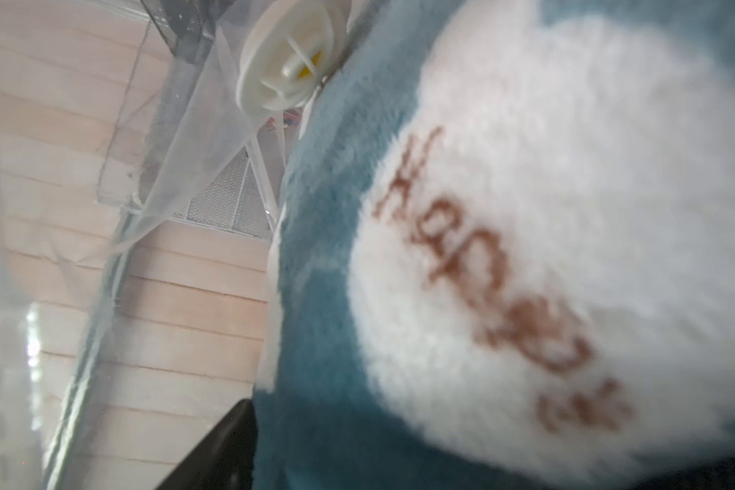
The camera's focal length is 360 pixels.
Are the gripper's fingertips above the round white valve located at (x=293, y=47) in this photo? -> no
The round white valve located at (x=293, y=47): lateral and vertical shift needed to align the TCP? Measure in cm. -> left by 3.9 centimeters and up by 8.1 centimeters
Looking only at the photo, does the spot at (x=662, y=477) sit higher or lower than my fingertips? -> lower
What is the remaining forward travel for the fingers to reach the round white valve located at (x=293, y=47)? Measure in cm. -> 8.3 centimeters
